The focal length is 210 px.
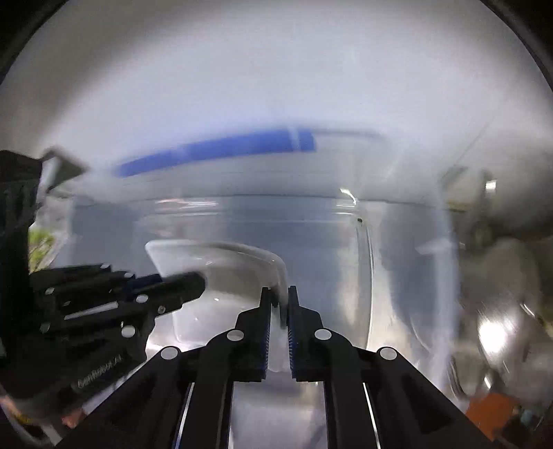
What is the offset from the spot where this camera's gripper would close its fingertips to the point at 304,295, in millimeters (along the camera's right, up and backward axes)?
(38, -36, -129)

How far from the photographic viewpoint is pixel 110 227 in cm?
35.7

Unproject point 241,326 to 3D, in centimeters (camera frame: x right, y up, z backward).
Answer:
(-1.4, -3.9, -8.6)

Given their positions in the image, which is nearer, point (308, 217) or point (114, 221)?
point (308, 217)

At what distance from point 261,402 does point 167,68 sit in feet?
1.265

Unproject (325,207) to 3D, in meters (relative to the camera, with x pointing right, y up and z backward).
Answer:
(0.070, 0.041, -0.278)

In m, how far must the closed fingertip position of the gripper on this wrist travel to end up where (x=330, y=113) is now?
0.148

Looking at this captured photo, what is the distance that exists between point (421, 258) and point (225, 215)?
0.281 meters

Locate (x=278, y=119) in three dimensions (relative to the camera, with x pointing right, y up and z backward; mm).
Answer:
(5, 102, -165)

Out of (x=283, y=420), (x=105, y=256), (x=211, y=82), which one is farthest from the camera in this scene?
(x=105, y=256)

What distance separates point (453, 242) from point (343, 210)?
180mm

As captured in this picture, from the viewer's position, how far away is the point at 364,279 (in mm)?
250

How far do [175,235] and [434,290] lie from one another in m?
0.390

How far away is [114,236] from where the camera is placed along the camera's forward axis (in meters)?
0.350

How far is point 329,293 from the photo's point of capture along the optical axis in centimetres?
25.3

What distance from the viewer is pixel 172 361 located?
0.207ft

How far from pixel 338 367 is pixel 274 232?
230 millimetres

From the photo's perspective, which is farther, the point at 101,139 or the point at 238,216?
the point at 238,216

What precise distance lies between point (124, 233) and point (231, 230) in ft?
0.765

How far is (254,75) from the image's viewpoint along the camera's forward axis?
0.120 metres

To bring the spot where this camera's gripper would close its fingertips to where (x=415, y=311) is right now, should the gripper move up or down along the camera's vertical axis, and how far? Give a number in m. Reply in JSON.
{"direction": "down", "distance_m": 0.060}

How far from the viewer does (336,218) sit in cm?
27.2

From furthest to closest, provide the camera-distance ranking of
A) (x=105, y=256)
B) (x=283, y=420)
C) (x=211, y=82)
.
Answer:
(x=105, y=256), (x=283, y=420), (x=211, y=82)

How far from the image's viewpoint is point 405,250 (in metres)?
0.246

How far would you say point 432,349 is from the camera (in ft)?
0.661

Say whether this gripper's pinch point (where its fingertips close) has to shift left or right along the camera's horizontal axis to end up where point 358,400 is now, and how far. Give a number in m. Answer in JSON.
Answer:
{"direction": "right", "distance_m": 0.024}

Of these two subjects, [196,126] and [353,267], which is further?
[353,267]
